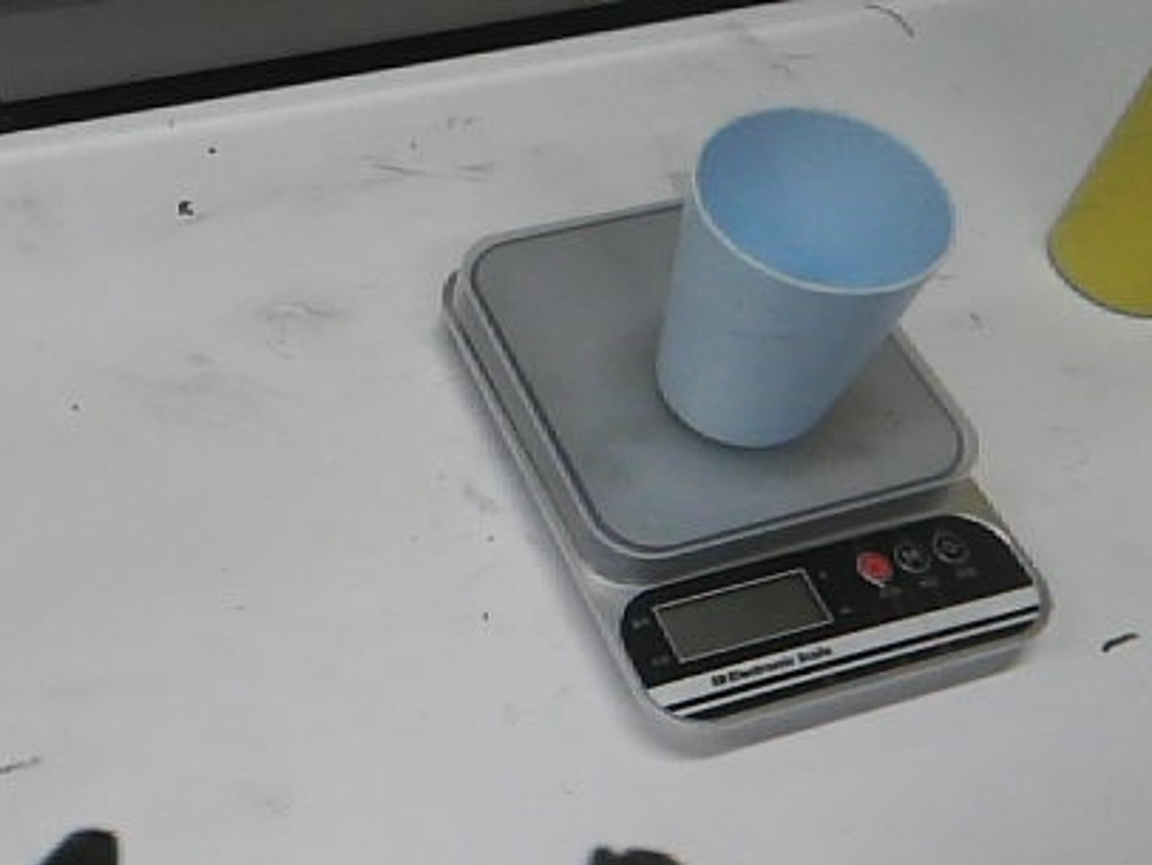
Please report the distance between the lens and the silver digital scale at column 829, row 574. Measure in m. The depth is 0.448 meters.
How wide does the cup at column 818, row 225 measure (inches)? I'd say 2.7 inches.
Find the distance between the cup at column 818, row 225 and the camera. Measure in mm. Depth: 436 millimeters.
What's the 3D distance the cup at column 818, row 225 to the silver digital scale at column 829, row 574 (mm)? 109 millimeters or so.
